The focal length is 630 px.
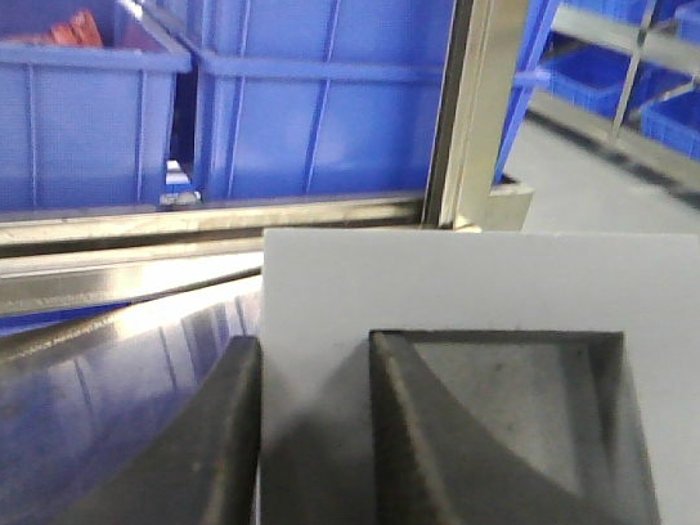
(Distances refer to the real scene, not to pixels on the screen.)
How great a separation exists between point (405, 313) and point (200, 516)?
0.252ft

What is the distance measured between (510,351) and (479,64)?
0.58 meters

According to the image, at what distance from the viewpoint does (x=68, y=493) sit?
0.44 m

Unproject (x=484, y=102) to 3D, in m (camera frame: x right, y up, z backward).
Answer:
(0.147, 0.175, -0.696)

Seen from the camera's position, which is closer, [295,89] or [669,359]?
[669,359]

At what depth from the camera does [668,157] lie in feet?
8.54

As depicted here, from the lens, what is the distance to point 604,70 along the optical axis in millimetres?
3028

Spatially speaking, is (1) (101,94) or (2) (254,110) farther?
(2) (254,110)

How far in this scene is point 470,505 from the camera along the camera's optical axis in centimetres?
7.1

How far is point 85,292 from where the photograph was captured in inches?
22.98

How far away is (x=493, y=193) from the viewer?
0.86 metres

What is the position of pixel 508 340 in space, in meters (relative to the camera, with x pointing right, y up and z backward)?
(0.034, -0.017, -0.142)

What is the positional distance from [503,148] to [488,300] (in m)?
0.78

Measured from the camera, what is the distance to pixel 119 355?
0.55m

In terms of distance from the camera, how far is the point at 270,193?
0.74m

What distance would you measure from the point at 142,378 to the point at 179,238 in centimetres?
16.6

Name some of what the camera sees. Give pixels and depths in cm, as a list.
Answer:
- blue bin (318,92): 69.5 cm

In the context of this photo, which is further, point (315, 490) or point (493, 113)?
point (493, 113)
